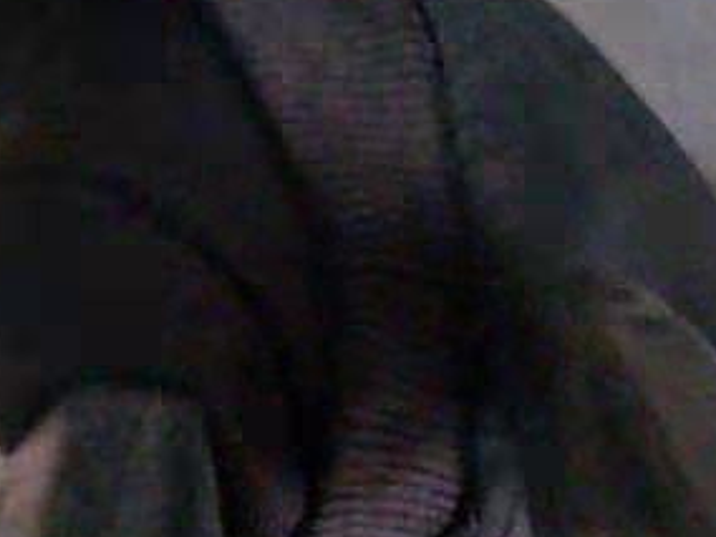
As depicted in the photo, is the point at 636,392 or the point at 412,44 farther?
the point at 412,44

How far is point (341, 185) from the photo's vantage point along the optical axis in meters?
0.097

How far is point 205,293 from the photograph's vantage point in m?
0.086

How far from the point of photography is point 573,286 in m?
0.089

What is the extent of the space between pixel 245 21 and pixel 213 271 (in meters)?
0.028

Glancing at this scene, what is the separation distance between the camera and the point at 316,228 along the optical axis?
0.312 ft

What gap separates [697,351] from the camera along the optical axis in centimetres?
7.9

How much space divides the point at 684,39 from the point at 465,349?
15.47 inches

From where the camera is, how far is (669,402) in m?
0.071

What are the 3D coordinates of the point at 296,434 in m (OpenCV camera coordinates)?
(-0.006, 0.015, 0.090)

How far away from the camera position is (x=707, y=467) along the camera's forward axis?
66 millimetres

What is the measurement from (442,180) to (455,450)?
2.7 cm

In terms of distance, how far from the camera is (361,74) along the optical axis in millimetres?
104

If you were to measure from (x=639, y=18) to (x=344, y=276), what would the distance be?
40.1 centimetres

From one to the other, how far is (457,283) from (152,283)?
30mm

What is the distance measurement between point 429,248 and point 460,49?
0.080 feet

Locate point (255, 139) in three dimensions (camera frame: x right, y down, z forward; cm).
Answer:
(-1.0, -1.2, 9.8)

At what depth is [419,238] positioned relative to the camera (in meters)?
0.099

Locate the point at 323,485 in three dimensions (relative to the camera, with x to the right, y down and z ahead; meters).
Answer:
(-0.003, 0.020, 0.091)
